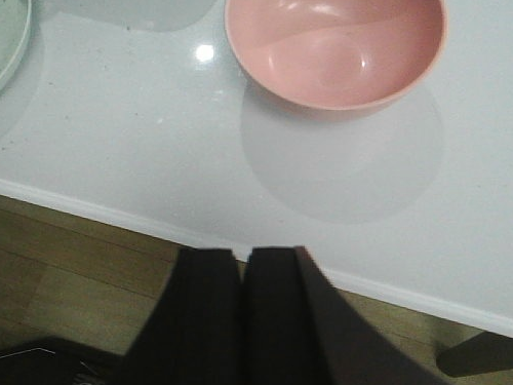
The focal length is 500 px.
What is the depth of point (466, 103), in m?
0.35
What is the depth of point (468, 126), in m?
0.34
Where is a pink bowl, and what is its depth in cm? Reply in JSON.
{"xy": [334, 17], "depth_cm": 36.6}
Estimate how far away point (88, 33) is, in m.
0.38
